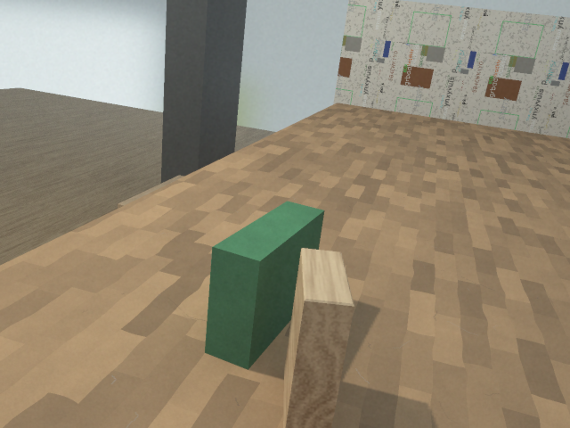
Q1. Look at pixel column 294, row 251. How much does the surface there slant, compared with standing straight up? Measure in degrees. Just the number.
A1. 0

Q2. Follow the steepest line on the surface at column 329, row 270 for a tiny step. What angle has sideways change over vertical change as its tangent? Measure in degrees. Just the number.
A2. 90

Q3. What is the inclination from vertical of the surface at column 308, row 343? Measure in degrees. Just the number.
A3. 0

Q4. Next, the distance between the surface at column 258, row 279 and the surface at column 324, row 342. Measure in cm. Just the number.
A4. 6.6

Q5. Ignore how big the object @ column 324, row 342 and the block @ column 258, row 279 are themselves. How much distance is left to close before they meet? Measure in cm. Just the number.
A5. 1.9

